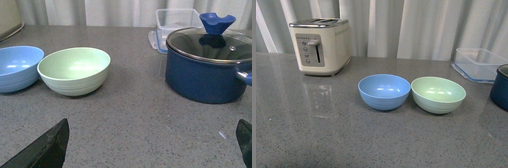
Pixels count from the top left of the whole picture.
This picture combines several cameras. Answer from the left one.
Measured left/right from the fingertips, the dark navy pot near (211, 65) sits 11.6 centimetres right.
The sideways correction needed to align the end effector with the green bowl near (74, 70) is 13.4 centimetres left.
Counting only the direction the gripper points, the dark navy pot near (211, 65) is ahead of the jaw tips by 21.1 centimetres.
